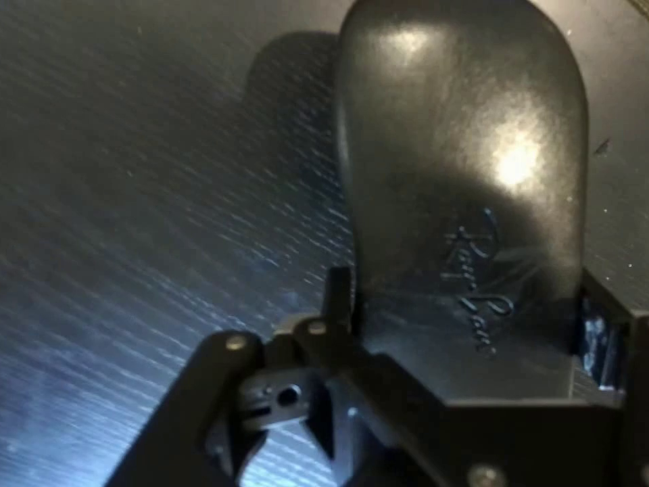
Out of the spot at (130, 31) and the eyeglass case at pixel (459, 203), closest to the camera is the eyeglass case at pixel (459, 203).
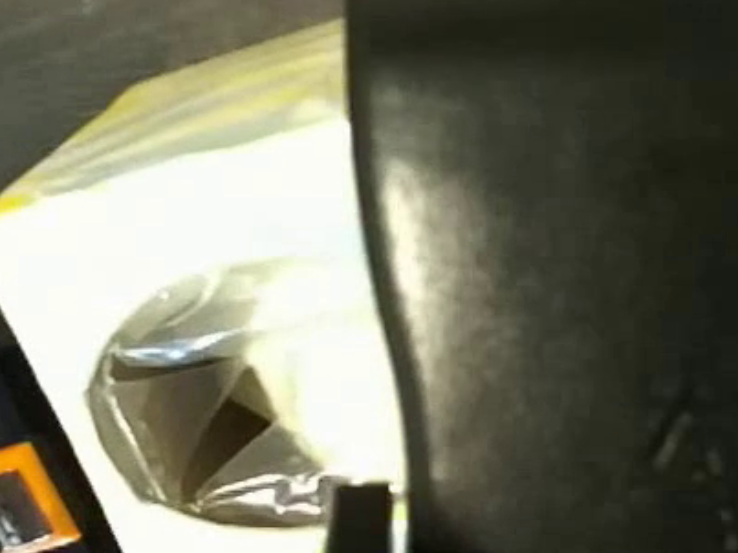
Out of the eyeglass case at pixel (693, 270) and the spot at (275, 480), closest to the camera is the eyeglass case at pixel (693, 270).
